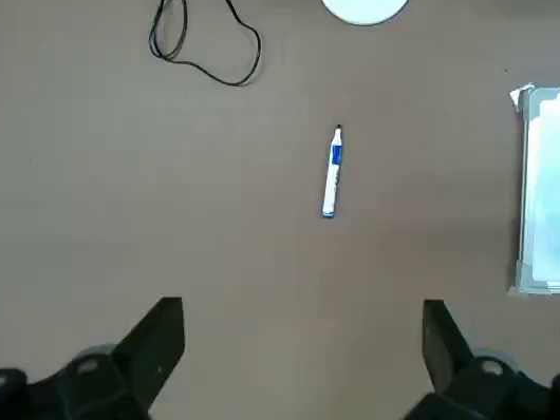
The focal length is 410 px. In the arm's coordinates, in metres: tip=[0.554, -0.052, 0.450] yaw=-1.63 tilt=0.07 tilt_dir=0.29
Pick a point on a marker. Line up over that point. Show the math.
Marker: at (332, 172)
Going straight down, the gripper lands at: (333, 187)
Error right in the picture ≈ -0.002 m
Error up in the picture ≈ 0.023 m
Picture right, in the arm's axes = (cos(yaw), sin(yaw)) = (cos(-1.63), sin(-1.63)) = (-0.059, -0.998)
Picture up, in the arm's axes = (-sin(yaw), cos(yaw)) = (0.998, -0.059)
Move = error right × picture right + error up × picture up = -0.002 × (-0.059, -0.998) + 0.023 × (0.998, -0.059) = (0.023, 0.001) m
Target = tip + move = (0.554, -0.052) + (0.023, 0.001) = (0.577, -0.051) m
Distance to move = √(0.023² + 0.001²) = 0.023 m
Lined up before moving (within 0.02 m)? 0.023 ≥ 0.02, so no
